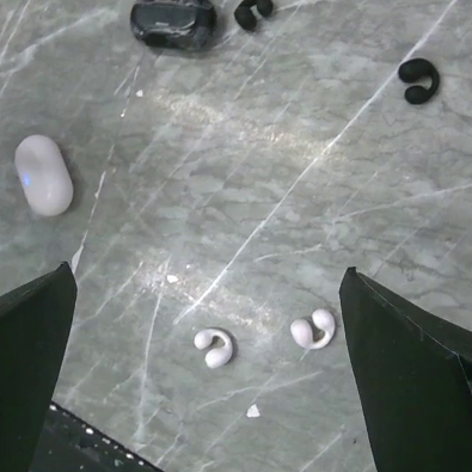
left/right distance from the fingertips to the white earbud seen at (218, 356)
Right: 0.2 centimeters.
Is the gripper going to be short of the white earbud seen at (218, 356) even after moving 9 centimeters in the direction it points?
No.
